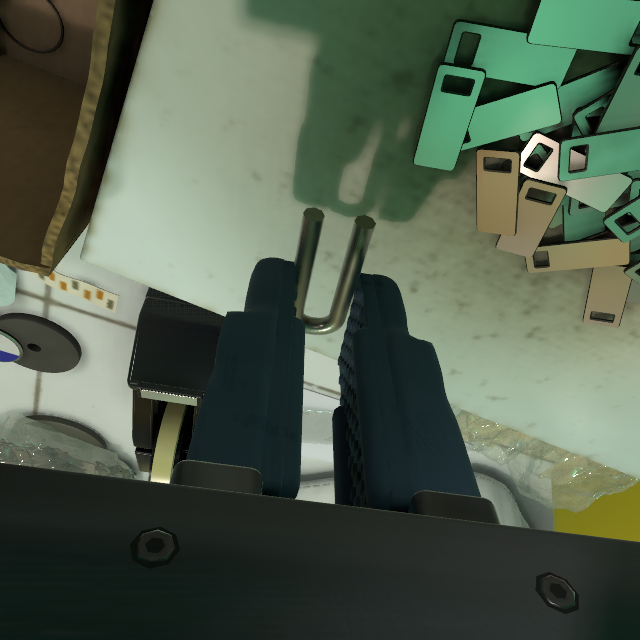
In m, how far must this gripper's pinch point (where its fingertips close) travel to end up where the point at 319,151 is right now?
0.047

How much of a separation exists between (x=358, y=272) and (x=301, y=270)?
0.046 feet

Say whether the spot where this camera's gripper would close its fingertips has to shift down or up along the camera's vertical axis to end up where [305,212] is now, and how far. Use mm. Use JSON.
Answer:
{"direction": "up", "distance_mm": 23}

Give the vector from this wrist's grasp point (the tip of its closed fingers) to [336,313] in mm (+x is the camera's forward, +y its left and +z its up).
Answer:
(1, -5, 0)

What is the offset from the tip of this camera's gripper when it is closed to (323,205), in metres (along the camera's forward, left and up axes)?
(0.025, -0.001, 0.034)

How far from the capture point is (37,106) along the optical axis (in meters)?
0.244

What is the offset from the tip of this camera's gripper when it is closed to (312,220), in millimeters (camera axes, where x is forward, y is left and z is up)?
(-24, 1, 20)

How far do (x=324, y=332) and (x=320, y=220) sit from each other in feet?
0.131

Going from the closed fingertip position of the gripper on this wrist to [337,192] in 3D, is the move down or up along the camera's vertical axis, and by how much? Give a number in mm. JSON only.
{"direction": "up", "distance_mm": 37}

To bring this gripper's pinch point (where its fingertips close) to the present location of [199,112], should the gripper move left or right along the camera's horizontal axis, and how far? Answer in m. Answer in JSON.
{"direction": "left", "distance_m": 0.033}

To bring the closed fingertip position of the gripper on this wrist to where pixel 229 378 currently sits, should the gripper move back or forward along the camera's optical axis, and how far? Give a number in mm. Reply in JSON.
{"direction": "back", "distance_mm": 54}

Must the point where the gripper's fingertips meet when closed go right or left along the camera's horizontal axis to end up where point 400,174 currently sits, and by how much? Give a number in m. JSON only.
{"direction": "right", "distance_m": 0.024}

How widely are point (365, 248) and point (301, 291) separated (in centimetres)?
2.2

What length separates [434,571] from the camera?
62mm

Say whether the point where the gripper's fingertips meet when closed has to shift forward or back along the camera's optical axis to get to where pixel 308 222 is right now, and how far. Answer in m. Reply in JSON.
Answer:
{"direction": "back", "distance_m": 0.023}

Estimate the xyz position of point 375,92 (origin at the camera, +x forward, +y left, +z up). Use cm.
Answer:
(14.9, -1.4, 5.9)

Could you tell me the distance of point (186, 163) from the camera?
171mm

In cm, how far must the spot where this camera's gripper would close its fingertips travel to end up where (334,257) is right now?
4.6

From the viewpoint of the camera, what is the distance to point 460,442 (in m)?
0.096

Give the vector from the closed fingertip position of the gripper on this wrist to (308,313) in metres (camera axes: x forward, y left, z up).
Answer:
(0.064, 0.004, 0.000)
